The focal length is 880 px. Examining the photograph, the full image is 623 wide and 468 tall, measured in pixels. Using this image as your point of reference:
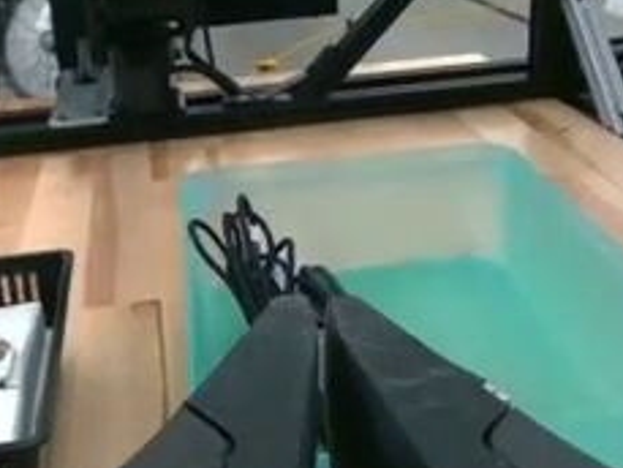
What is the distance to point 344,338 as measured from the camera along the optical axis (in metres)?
0.093

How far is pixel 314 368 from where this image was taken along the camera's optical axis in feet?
0.280

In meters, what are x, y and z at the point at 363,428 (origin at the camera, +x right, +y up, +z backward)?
(0.005, -0.018, -0.085)

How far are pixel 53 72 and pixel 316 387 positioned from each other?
30.27 inches

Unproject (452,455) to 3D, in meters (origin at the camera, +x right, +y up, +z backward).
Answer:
(0.010, -0.017, -0.068)

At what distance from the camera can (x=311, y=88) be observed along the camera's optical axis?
0.772 metres

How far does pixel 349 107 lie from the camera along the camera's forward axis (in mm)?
781

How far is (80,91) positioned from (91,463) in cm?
42.7

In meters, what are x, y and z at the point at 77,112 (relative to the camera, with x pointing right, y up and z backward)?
(-0.205, 0.105, -0.748)

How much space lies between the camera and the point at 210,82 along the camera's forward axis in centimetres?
78.3

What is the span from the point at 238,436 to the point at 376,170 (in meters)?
0.472

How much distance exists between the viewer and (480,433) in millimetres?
72

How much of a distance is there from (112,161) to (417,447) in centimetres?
69.9

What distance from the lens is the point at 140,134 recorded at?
29.88 inches

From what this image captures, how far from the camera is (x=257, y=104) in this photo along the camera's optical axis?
769 mm

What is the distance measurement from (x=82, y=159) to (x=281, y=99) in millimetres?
180

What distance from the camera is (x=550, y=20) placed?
752 millimetres

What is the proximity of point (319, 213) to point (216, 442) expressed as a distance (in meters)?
0.477
